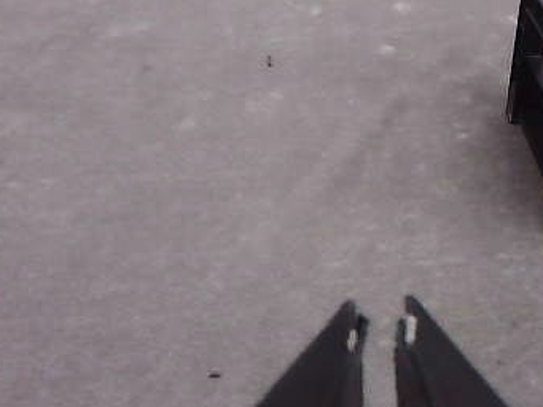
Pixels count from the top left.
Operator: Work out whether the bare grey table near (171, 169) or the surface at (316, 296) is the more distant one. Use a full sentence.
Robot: Out of the bare grey table near (171, 169) and the surface at (316, 296), the one further from the camera is the bare grey table near (171, 169).
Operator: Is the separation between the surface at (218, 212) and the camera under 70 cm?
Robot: yep
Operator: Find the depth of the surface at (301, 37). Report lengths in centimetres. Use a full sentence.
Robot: The distance from the camera to the surface at (301, 37) is 49.8 cm.
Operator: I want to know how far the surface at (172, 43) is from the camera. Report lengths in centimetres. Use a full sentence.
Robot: The depth of the surface at (172, 43) is 50.4 cm.
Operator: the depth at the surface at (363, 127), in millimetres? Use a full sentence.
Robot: Seen from the camera, the surface at (363, 127) lies at a depth of 394 mm.
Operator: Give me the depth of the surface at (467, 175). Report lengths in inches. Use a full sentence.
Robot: The range from the camera to the surface at (467, 175) is 13.8 in.
